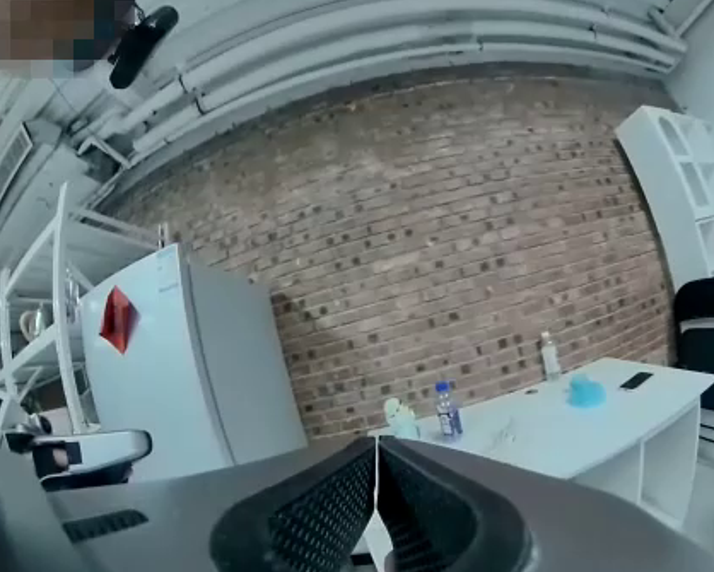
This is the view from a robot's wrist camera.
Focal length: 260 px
Question: Length of the straight line joining point (491, 185) and point (299, 383) in centimeters?
Answer: 128.8 cm.

Question: I'd like to know the distance between point (542, 221) and point (521, 297). Use centimeters.
Answer: 39.7 cm.

Question: Check whether the distance from the camera to point (521, 297) exceeds 73 cm.
Answer: Yes.

Question: the depth at point (339, 210) in centimeters?
Answer: 119.2 cm.

Question: Say whether point (542, 221) sits closer to the lens than point (253, 214) does.
Answer: Yes.

Question: Report the depth value at point (494, 159). Use centimeters.
Answer: 112.5 cm.

Question: Kindly provide the distance between point (339, 210) and point (253, 214). Use centimeters.
Answer: 44.1 cm.

Question: Need depth of point (491, 185) from the camera. Use centimeters.
Answer: 111.0 cm.

